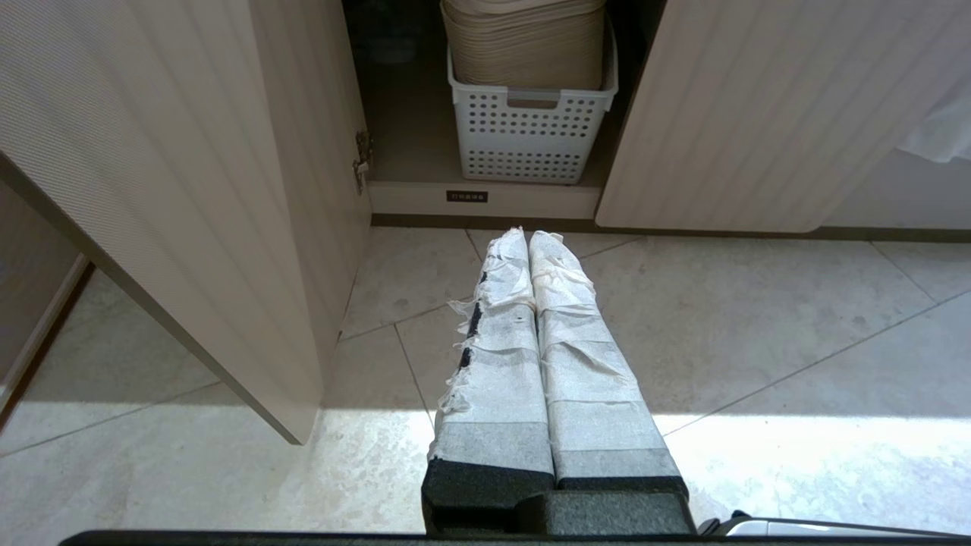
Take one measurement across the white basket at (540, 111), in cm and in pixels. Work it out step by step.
Actual span ~ 24.8 cm
Opposite edges: (457, 124), (611, 100)
Apparent span = sqrt((611 - 457)**2 + (124 - 100)**2) = 156 px
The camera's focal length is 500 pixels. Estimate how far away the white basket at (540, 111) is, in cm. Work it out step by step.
Depth = focal length * actual span / apparent span = 500 * 24.8 / 156 = 79.5 cm
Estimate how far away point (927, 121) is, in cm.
70.4
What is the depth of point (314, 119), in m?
0.601
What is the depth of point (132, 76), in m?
0.315
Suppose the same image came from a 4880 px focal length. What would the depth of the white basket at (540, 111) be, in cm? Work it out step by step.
Depth = focal length * actual span / apparent span = 4880 * 24.8 / 156 = 775.8 cm
